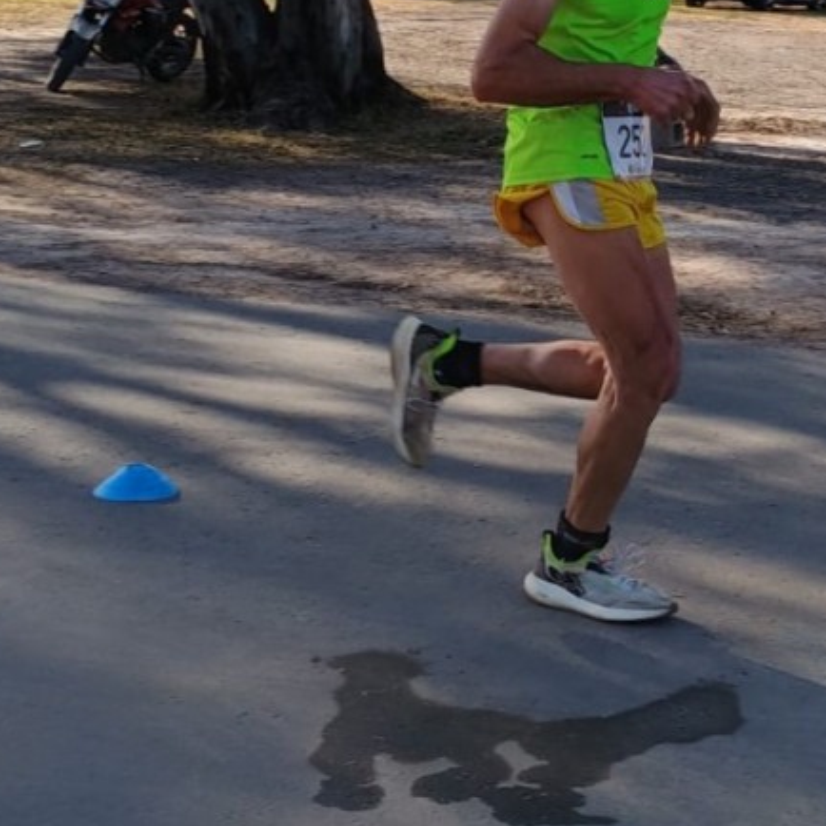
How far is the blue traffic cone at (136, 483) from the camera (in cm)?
538.3
